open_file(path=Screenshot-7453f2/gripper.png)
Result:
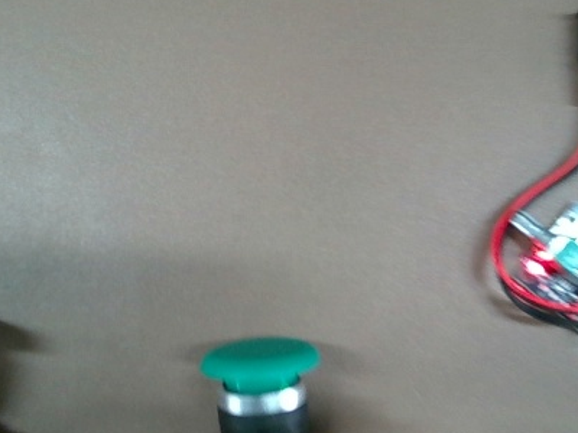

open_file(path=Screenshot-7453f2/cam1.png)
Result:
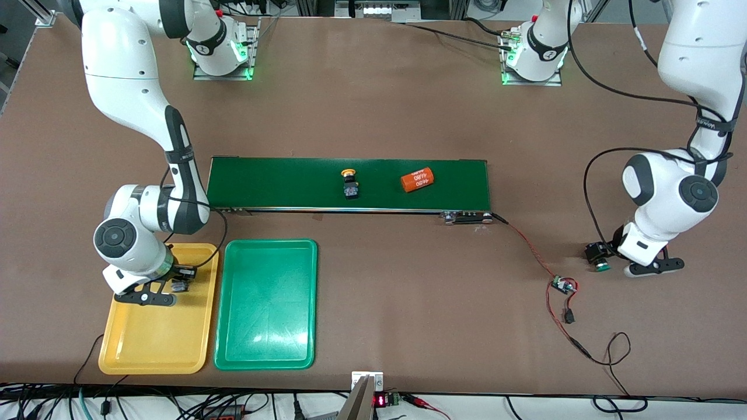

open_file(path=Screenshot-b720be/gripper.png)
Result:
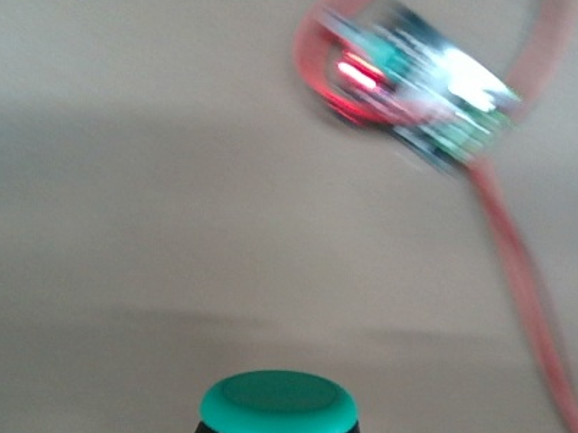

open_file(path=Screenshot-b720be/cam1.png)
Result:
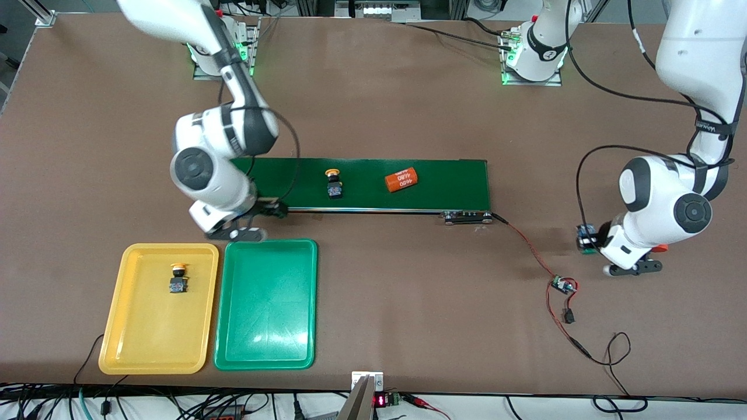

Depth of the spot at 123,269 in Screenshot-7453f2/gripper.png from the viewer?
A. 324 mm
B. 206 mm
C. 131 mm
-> B. 206 mm
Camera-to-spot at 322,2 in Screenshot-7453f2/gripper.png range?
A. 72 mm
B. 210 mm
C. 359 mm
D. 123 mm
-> B. 210 mm
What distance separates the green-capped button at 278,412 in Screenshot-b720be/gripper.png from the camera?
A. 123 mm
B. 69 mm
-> A. 123 mm
